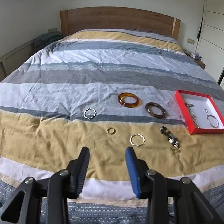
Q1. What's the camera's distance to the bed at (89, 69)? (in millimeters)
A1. 609 millimeters

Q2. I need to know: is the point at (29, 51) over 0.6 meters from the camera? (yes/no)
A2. yes

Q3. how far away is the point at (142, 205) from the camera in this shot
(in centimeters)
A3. 19.1 centimeters

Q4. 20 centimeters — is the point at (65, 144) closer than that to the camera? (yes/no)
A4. no

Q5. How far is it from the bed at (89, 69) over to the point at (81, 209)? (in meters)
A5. 0.609 meters

